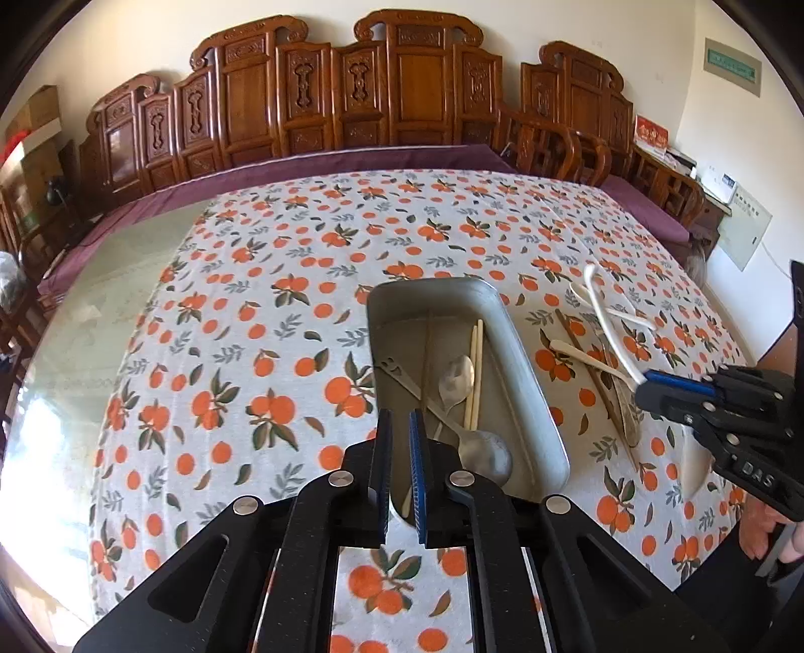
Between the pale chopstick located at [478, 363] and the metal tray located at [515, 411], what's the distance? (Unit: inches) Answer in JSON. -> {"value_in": 2.2}
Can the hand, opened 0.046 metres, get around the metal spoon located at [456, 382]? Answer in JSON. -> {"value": true}
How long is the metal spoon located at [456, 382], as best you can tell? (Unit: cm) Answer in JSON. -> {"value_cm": 4.6}
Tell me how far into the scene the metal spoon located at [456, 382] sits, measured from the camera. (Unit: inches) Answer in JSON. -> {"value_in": 10.2}
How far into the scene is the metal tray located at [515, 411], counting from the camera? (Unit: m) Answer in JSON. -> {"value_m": 0.255}
